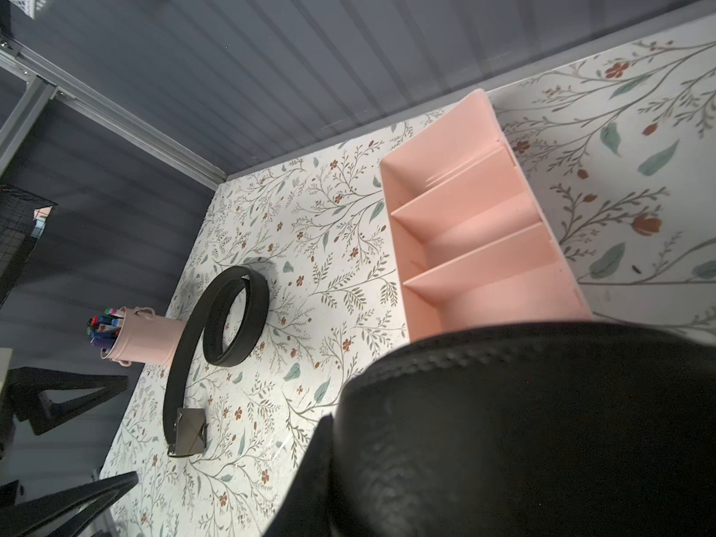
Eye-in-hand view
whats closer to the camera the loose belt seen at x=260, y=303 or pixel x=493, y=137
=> pixel x=493, y=137
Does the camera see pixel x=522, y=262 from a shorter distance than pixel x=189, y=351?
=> yes
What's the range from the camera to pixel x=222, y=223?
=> 74.7 centimeters
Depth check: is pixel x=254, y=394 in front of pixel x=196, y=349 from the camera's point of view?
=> yes
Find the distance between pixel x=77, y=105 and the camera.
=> 65.9 centimeters
